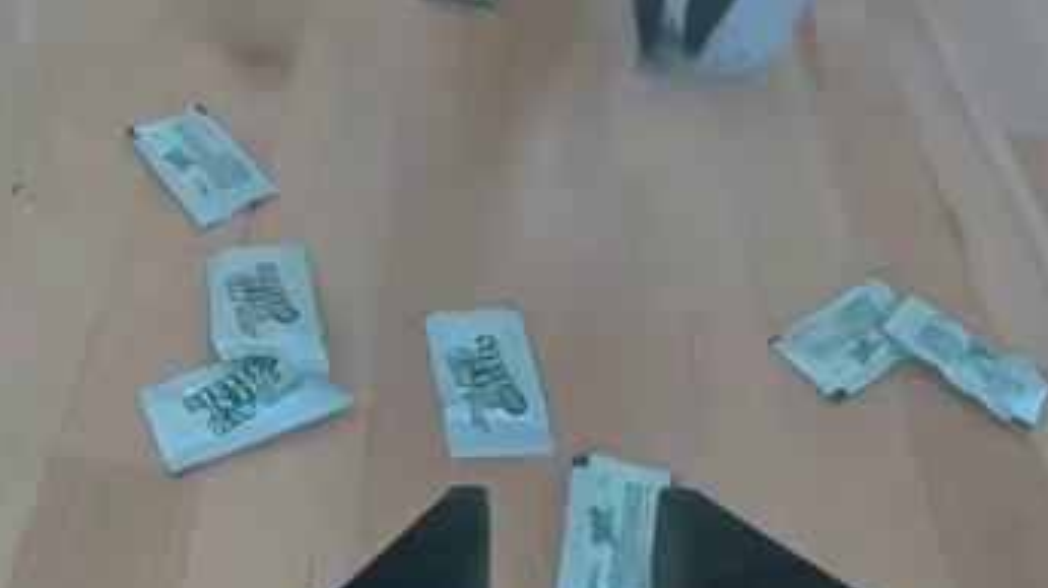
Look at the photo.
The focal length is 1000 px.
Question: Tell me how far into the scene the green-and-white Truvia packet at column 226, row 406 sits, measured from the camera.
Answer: 317 mm

